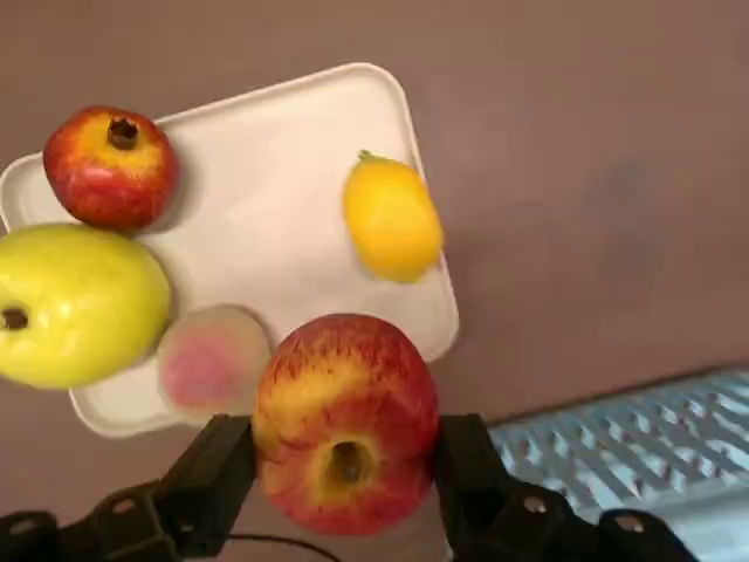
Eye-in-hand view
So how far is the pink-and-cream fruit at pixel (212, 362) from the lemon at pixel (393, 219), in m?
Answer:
0.147m.
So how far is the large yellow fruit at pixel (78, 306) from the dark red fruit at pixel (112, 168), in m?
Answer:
0.085m.
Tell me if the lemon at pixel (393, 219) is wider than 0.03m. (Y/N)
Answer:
Y.
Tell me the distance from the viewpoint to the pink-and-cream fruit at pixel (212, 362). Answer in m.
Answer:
0.289m.
